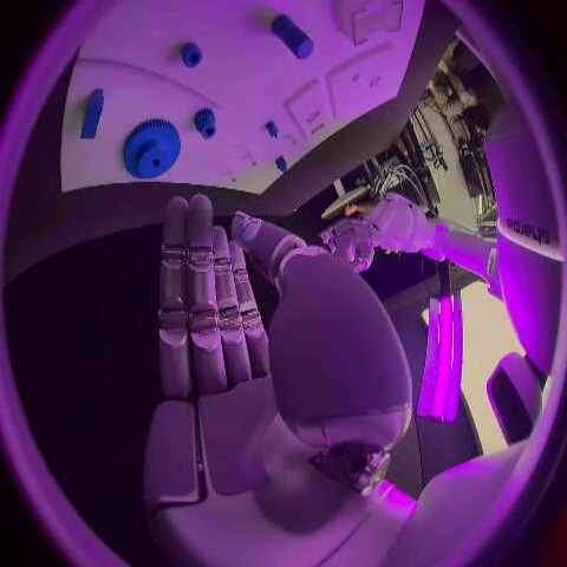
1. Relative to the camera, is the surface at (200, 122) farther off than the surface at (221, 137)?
Nope
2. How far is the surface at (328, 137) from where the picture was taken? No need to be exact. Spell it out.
Eleven inches
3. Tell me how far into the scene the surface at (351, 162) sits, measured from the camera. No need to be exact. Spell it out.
Twenty inches
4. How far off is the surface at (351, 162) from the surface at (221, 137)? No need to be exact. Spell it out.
Twenty-one inches
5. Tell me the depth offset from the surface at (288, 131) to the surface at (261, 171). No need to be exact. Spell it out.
Three inches
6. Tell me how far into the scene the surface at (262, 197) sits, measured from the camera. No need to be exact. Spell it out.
Seventeen inches
